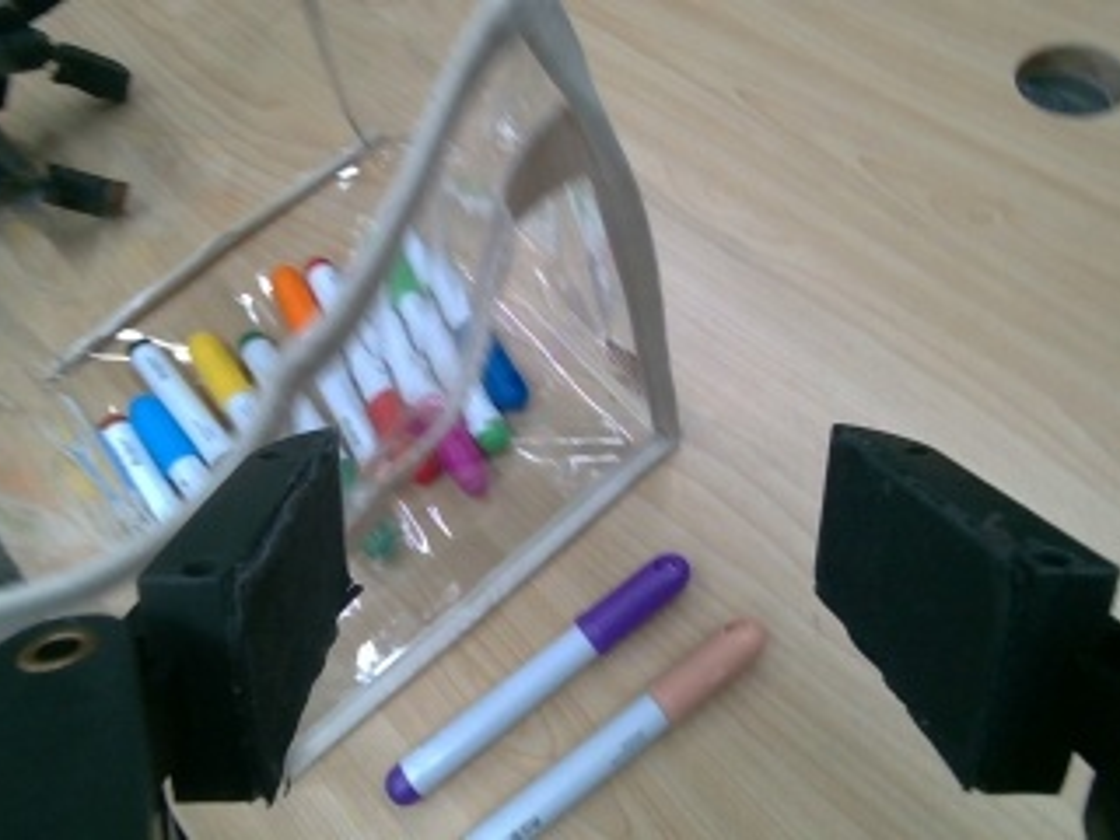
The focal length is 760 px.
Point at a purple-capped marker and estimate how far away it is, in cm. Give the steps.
Location: (635, 603)
Endpoints: (390, 797), (685, 560)
Span in pixels = √((685 − 390)² + (797 − 560)²) = 378 px
Actual span ≈ 13.4 cm
Distance from the camera = focal length × actual span / span in pixels = 760 × 13.4 / 378 = 26.9 cm
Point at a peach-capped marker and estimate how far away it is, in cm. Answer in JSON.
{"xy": [722, 656], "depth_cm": 26.9}
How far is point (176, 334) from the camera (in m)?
0.383
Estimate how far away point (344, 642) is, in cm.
30.2
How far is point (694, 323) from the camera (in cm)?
34.3
